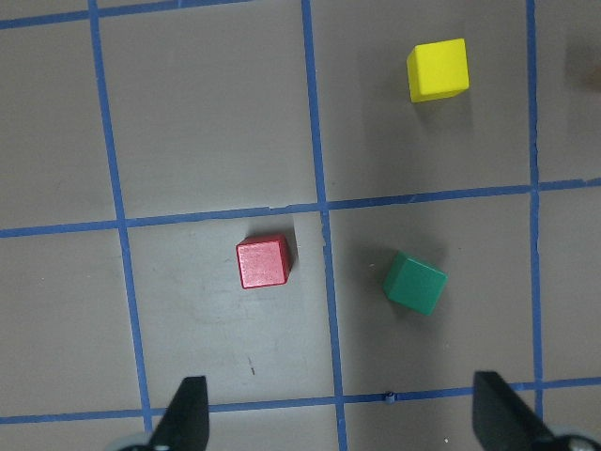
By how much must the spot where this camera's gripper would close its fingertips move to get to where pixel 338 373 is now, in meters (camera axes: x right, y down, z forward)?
(0.030, 0.123, 0.370)

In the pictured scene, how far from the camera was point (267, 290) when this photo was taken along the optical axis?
52.1 centimetres

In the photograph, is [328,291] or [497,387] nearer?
[497,387]

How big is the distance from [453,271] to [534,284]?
0.319 ft

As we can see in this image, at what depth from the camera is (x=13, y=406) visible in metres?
0.548

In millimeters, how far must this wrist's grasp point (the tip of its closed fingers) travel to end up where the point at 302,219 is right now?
355

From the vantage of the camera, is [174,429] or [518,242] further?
[518,242]

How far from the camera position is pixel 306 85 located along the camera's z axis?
0.489 m

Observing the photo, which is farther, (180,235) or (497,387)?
(180,235)

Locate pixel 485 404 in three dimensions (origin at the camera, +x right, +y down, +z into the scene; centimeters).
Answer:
(5.6, 5.6, 13.5)

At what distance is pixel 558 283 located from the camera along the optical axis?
509mm

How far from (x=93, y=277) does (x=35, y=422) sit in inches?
8.24

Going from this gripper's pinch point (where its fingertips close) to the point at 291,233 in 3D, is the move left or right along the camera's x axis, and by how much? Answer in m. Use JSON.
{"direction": "left", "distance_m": 0.027}

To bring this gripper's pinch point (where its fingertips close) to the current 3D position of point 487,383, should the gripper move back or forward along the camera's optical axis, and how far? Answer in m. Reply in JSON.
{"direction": "back", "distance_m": 0.026}

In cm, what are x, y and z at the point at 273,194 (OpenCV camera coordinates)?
(-3.6, -3.5, 50.6)

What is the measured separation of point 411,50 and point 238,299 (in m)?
0.349

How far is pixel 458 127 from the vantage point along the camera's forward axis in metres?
0.490

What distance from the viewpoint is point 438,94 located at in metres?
0.450

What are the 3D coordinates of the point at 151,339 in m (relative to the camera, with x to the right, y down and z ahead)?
(-0.187, 0.141, 0.532)

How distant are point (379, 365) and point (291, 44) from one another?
1.274ft

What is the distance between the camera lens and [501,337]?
0.519 m

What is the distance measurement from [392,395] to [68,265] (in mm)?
423

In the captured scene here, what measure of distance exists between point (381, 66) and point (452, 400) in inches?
15.97

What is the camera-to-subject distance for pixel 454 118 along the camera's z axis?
19.27 inches

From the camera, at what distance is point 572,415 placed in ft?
1.734
